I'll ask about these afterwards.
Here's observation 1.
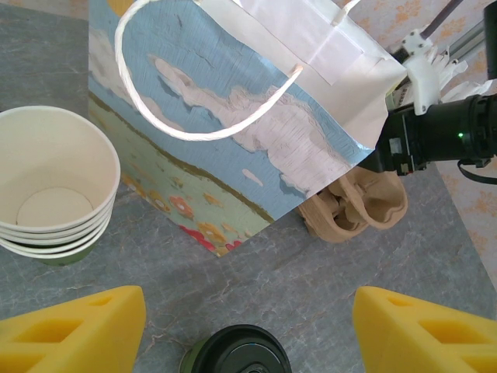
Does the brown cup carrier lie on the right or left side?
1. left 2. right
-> 2
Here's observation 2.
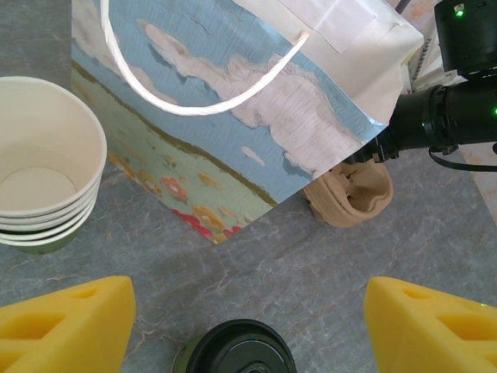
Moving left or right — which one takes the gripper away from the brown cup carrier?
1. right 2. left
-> 2
